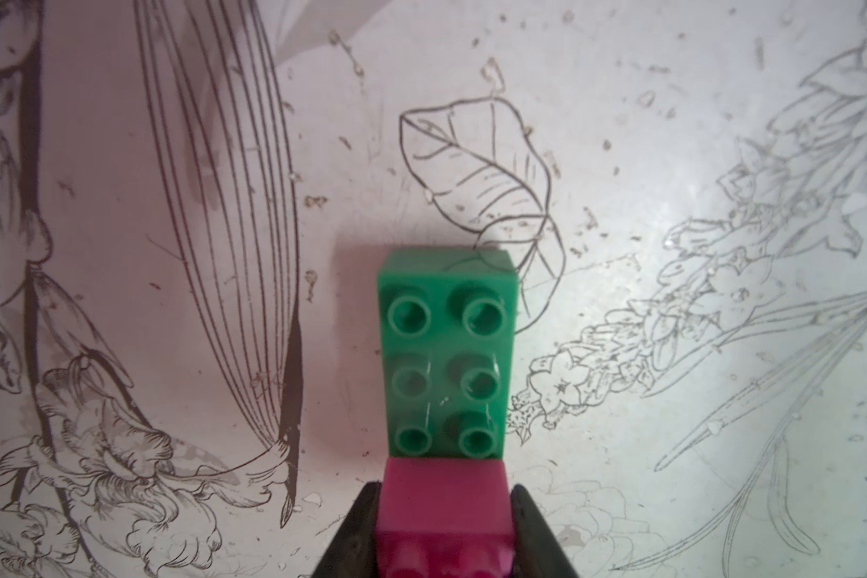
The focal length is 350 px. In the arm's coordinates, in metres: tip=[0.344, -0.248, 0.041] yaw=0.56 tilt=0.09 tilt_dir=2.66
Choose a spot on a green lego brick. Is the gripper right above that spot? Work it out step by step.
Green lego brick: at (446, 290)
Where the gripper would land: (445, 505)
Gap right in the picture ≈ 0.000 m
Gap up in the picture ≈ 0.057 m
Picture right, in the arm's axes = (cos(yaw), sin(yaw)) = (cos(0.56), sin(0.56)) = (0.847, 0.531)
Picture up, in the arm's axes = (-sin(yaw), cos(yaw)) = (-0.531, 0.847)
Move = gap right × picture right + gap up × picture up = 0.000 × (0.847, 0.531) + 0.057 × (-0.531, 0.847) = (-0.030, 0.048) m
Goal = tip + move = (0.344, -0.248) + (-0.030, 0.048) = (0.314, -0.200) m
Distance to move = √((-0.030)² + 0.048²) = 0.057 m
Lined up (within 0.02 m)? 0.057 ≥ 0.02, so no
